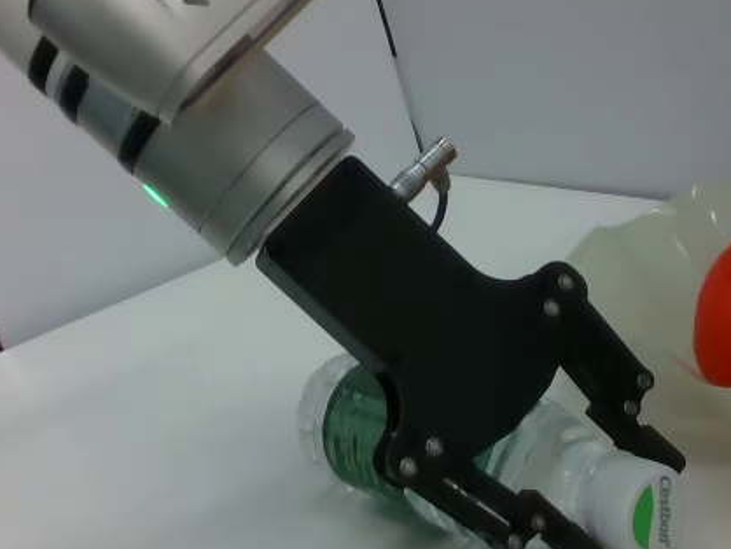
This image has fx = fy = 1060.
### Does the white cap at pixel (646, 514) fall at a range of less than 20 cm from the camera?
no

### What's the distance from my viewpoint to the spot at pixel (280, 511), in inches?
18.3 in

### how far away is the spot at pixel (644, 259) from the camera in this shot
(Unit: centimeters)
50.5 cm

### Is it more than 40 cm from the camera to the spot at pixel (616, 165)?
yes

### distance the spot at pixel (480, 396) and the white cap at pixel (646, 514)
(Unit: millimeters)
68 mm

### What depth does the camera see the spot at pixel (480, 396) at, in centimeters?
31.6 cm

